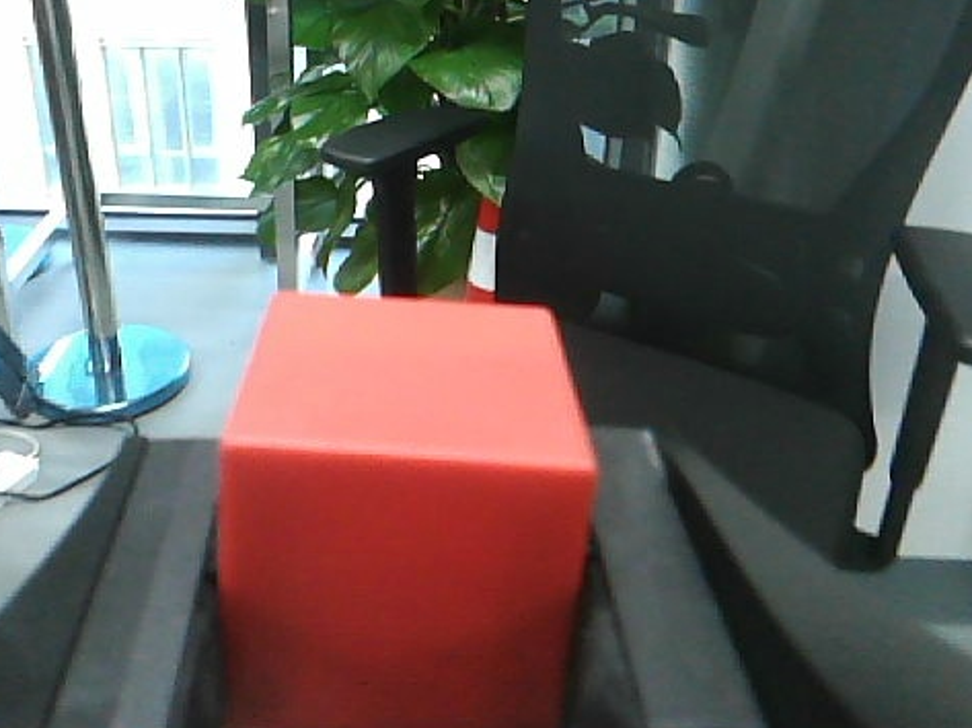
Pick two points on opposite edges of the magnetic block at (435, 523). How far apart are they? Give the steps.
Actual size ≈ 3.1 cm
Edges: (218, 508), (589, 534)
Size in the image = sqrt((589 - 218)^2 + (534 - 508)^2) = 372 px
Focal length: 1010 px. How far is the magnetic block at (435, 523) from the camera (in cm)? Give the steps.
Distance from the camera = focal length * actual size / size in the image = 1010 * 3.1 / 372 = 8.4 cm
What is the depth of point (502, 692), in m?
0.09
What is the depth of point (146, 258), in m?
2.48
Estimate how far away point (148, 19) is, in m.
2.35
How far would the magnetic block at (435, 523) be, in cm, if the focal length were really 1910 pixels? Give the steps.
Distance from the camera = focal length * actual size / size in the image = 1910 * 3.1 / 372 = 15.9 cm
